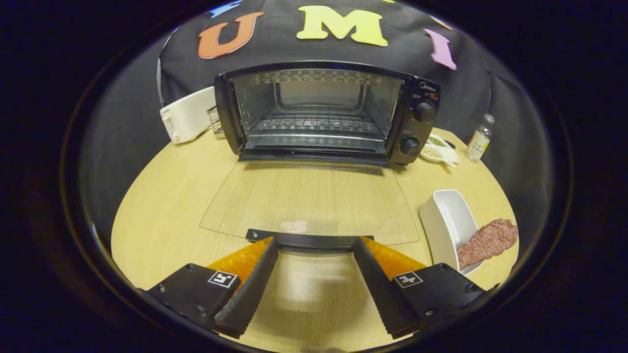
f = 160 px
> Which one is closer up, the toaster oven at <326, 113> or the spot at pixel <216, 237>?
The spot at pixel <216, 237>
> I want to know how far the spot at pixel <266, 69> is from the camera. [m]
0.152 m
> Find the distance between the spot at pixel <388, 251> and the camera. [m]
0.108 m
